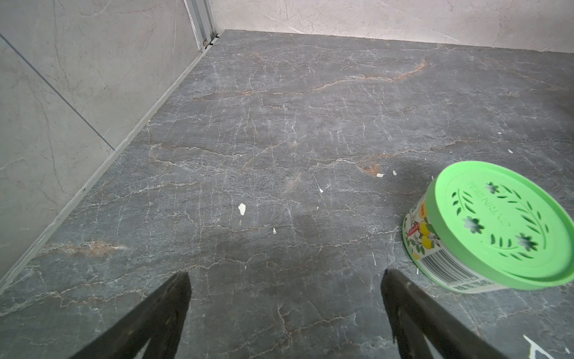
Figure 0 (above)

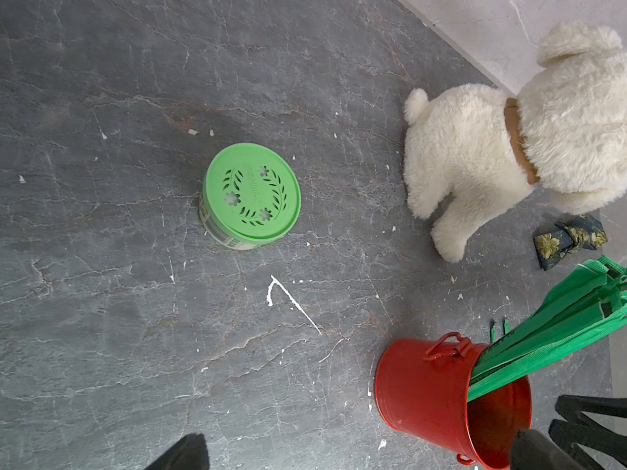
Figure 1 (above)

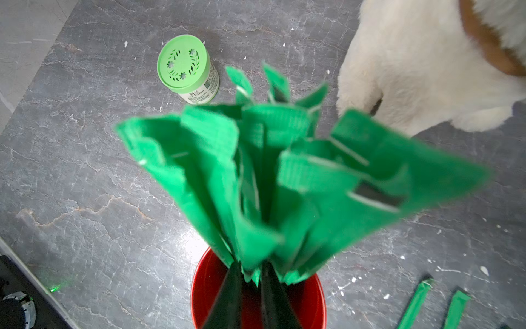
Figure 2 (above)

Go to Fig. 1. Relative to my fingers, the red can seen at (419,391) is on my right.
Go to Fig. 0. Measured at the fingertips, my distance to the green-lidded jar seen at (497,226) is 0.116 m.
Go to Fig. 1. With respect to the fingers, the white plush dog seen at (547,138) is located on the right.
